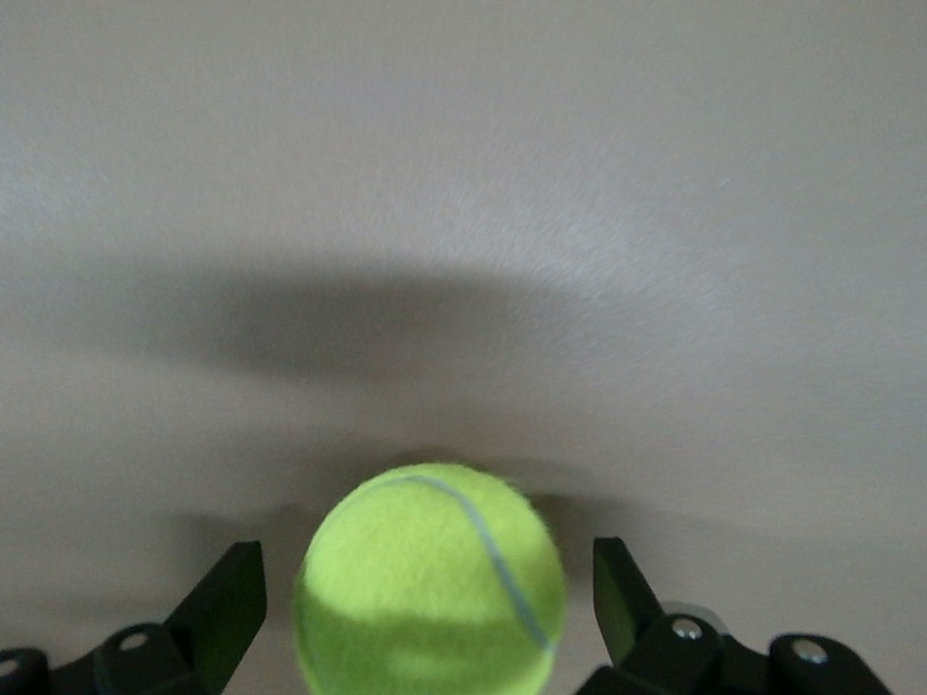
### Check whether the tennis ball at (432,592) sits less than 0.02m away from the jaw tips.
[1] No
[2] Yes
1

